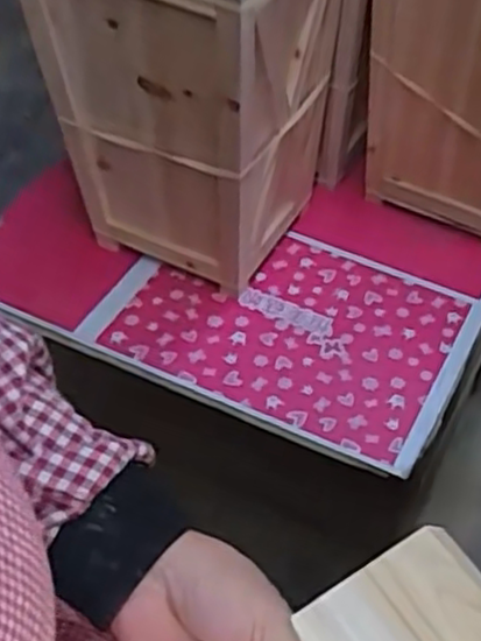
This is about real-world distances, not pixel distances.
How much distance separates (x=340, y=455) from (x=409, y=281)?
28.1cm

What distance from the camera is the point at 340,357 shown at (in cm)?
92.0

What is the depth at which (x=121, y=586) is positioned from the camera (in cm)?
36.8

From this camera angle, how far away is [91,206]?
100.9cm

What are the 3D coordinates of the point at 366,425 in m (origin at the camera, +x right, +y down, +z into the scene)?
(0.138, 0.116, 0.852)

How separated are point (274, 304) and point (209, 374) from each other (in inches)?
5.28

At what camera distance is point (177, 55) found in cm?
76.6

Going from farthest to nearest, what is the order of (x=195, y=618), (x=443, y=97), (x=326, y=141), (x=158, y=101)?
(x=326, y=141) → (x=443, y=97) → (x=158, y=101) → (x=195, y=618)

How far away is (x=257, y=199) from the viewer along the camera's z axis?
0.904m

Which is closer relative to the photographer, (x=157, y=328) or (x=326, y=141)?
(x=157, y=328)

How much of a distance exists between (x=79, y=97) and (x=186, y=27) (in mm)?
186

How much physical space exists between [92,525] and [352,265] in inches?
27.55

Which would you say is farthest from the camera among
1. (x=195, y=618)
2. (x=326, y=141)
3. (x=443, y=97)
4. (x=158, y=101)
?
(x=326, y=141)

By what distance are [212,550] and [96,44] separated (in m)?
0.582

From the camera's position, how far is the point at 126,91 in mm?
839

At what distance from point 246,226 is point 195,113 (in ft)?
0.495

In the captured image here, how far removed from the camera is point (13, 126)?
2002 millimetres

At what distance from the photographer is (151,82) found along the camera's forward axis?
80.9cm

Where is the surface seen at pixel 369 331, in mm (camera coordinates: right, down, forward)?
(156, 15, 945)

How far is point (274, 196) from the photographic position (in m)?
0.939

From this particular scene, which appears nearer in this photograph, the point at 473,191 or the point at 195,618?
the point at 195,618

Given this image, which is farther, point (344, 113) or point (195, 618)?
point (344, 113)

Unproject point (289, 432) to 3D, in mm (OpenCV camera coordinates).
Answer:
(54, 122, 849)
